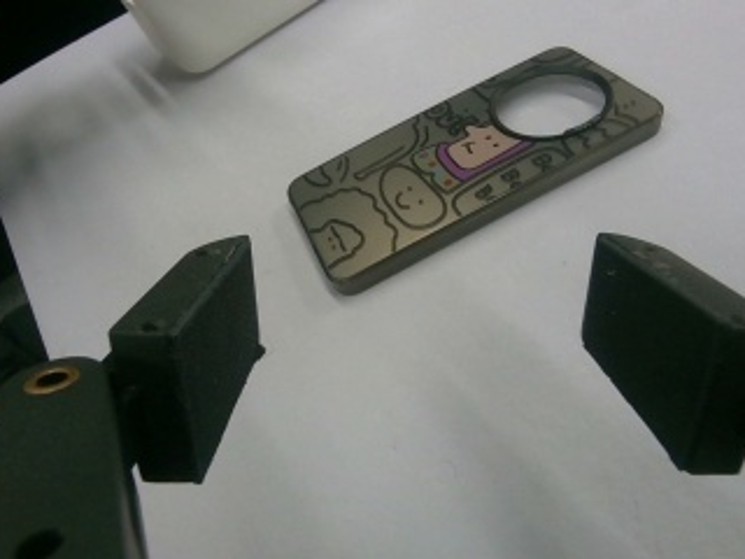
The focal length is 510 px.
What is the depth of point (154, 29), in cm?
35.6
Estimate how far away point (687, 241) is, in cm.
18.7
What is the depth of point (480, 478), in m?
0.157
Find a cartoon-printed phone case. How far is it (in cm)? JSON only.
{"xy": [450, 168], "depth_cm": 22.8}
